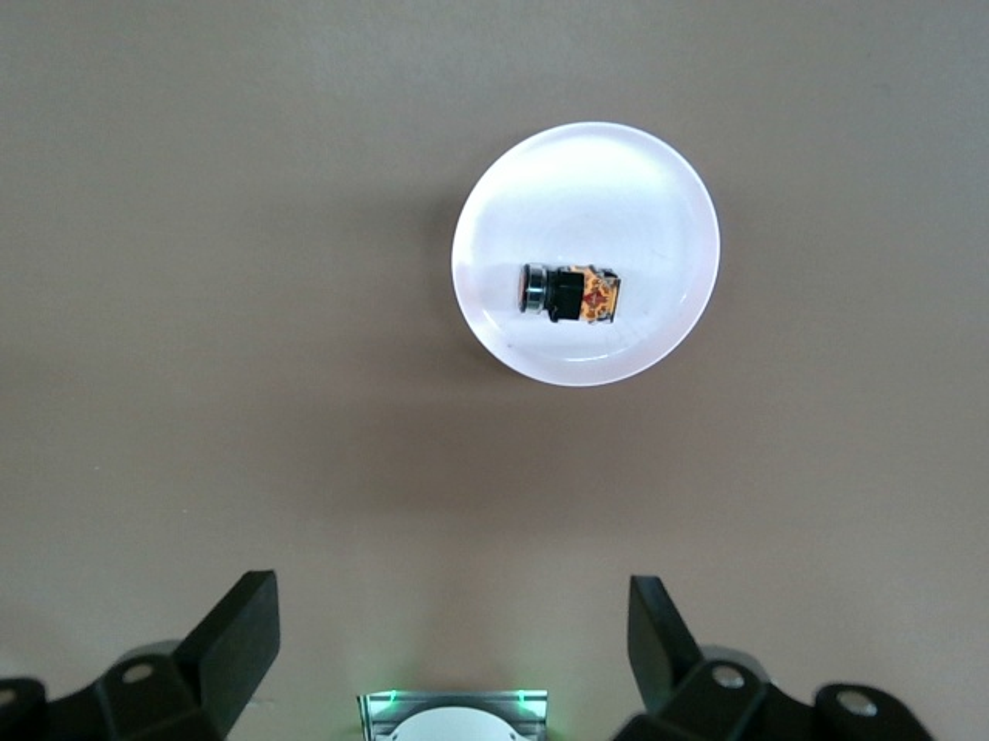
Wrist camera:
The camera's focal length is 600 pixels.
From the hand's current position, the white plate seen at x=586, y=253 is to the right.
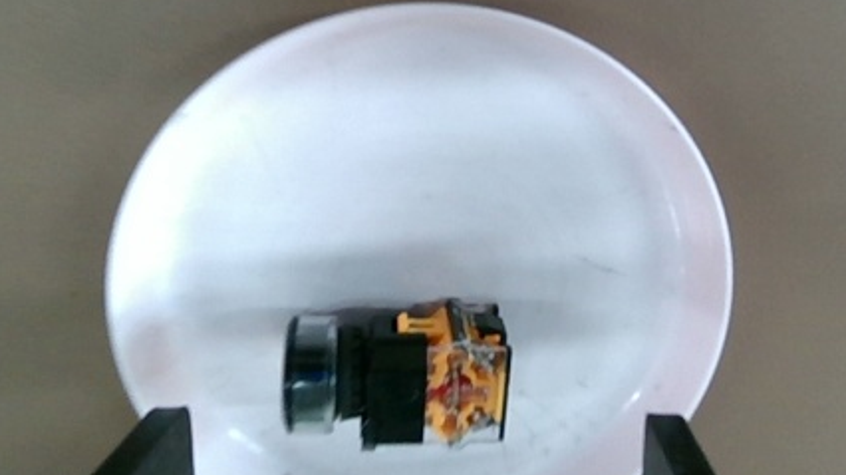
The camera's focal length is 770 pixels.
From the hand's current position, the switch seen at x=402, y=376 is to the left.
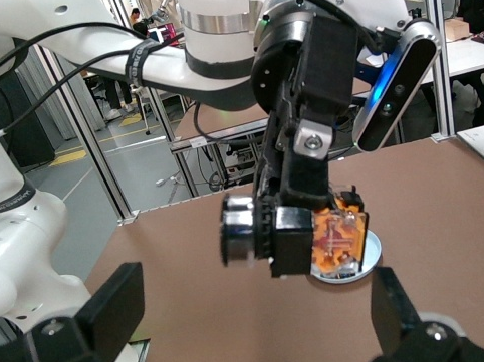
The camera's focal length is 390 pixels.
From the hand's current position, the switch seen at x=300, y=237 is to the right.
